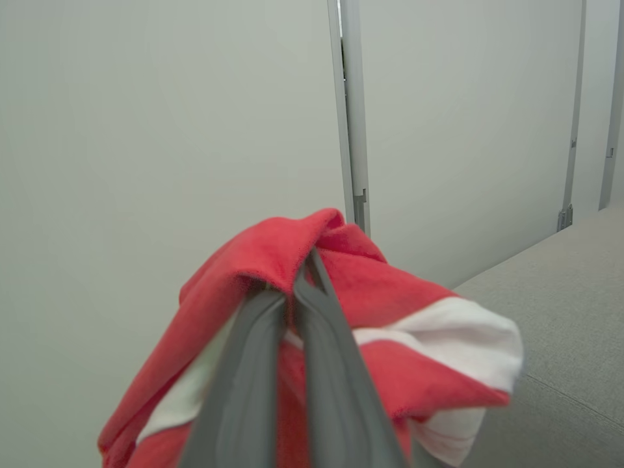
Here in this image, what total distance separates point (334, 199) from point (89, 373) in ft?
1.921

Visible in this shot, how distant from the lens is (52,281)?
18.75 inches

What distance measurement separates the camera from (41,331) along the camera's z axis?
1.584 feet

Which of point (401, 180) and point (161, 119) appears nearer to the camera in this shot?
point (161, 119)

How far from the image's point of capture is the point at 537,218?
129.0cm

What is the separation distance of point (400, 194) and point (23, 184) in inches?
30.60

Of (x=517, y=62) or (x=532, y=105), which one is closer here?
(x=517, y=62)

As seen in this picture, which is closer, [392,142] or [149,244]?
[149,244]

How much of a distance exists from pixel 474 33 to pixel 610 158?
0.869 m

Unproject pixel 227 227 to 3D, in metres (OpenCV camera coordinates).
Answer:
(-0.163, -0.013, 0.614)

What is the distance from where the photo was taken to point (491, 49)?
2.942 feet

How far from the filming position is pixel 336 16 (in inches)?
24.78

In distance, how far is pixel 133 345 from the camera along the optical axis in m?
0.567

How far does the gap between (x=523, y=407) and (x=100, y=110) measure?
0.717 m

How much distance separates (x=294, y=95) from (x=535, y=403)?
0.619m

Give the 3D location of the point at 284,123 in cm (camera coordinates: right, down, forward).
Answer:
(-5.4, -22.3, 62.8)

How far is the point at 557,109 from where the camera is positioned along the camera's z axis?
1.176m

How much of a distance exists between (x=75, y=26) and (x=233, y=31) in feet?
0.796

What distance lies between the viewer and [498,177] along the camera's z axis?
1072mm

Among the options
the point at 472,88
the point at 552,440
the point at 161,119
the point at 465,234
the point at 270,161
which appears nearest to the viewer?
the point at 552,440

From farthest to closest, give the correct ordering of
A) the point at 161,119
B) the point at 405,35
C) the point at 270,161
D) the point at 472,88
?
the point at 472,88 > the point at 405,35 > the point at 270,161 > the point at 161,119

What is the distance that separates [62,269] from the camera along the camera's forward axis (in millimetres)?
481

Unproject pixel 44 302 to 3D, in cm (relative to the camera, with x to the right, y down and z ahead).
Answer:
(-42.3, 10.9, 47.6)
